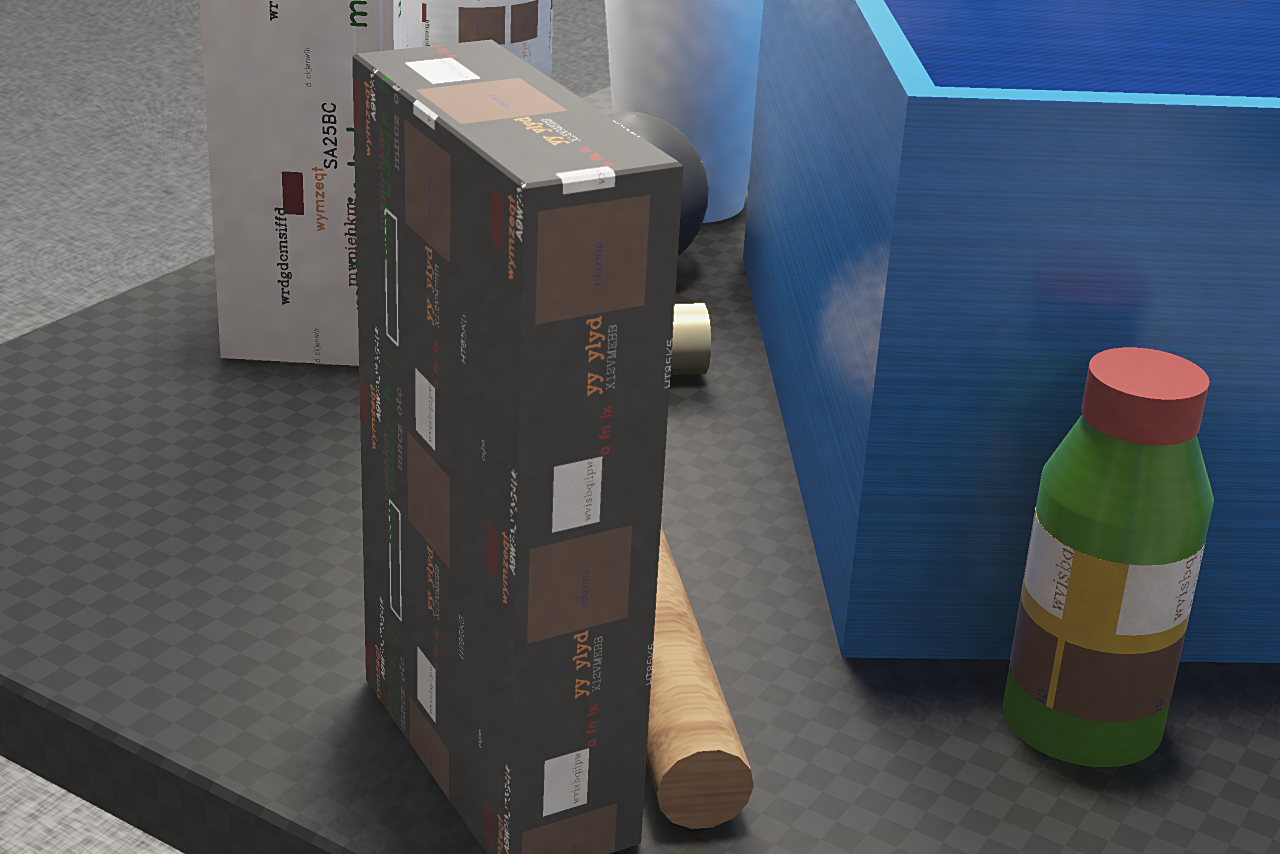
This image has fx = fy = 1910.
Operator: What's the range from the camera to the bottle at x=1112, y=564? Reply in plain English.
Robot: The distance between the camera and the bottle at x=1112, y=564 comes out to 48.7cm.
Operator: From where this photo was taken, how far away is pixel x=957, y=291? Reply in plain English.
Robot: The distance between the camera and pixel x=957, y=291 comes out to 50.3cm.
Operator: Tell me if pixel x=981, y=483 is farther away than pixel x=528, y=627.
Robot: yes
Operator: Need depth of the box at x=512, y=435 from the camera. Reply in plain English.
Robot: Along the camera's viewing axis, the box at x=512, y=435 is 40.7cm out.
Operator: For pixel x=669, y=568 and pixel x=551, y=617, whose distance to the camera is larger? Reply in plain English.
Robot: Comparing pixel x=551, y=617 and pixel x=669, y=568, the more distant object is pixel x=669, y=568.
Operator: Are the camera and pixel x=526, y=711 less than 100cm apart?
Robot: yes
